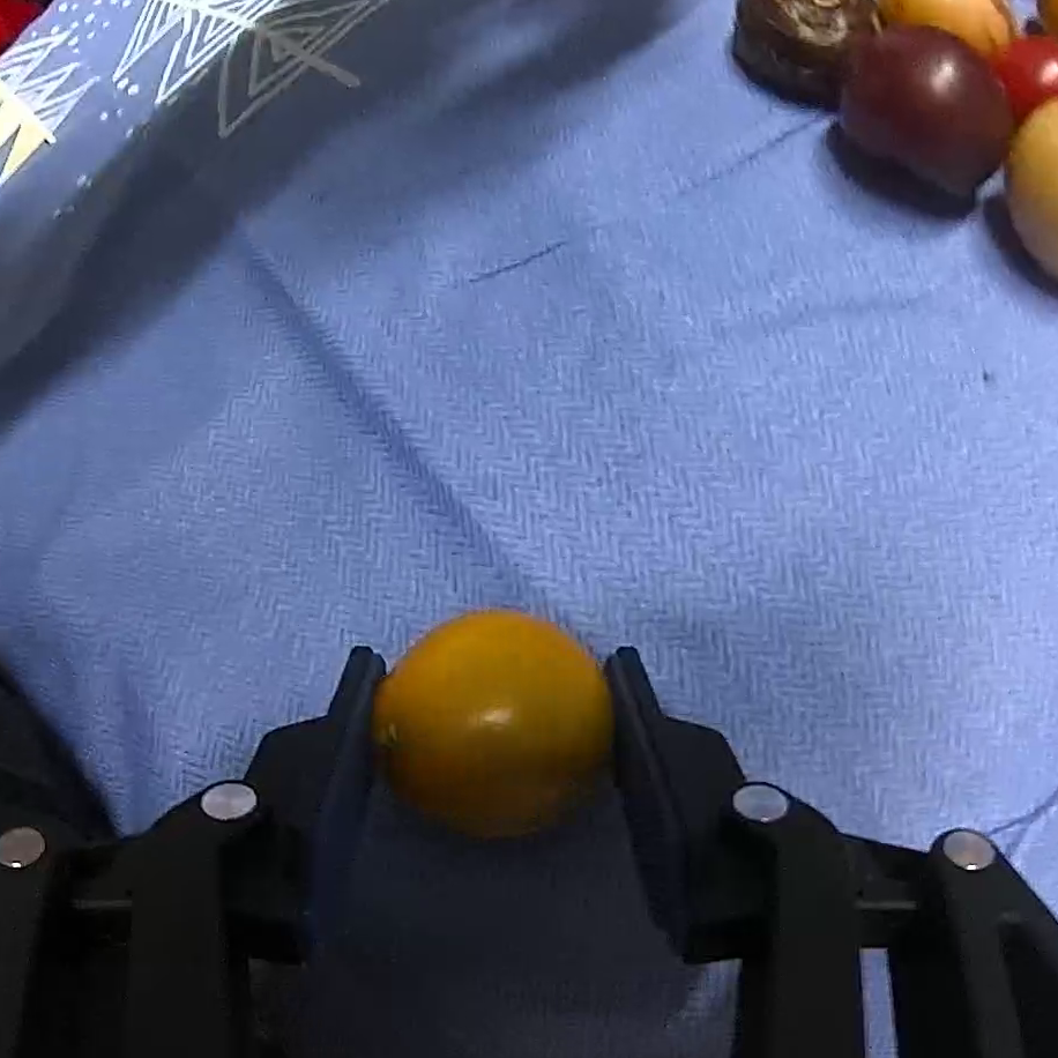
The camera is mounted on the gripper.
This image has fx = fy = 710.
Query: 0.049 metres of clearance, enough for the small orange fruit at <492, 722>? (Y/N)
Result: Y
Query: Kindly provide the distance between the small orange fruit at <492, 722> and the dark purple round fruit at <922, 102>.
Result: about 0.142 metres
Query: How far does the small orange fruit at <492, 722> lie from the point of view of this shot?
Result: about 0.099 metres
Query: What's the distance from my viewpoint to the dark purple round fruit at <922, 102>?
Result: about 0.107 metres
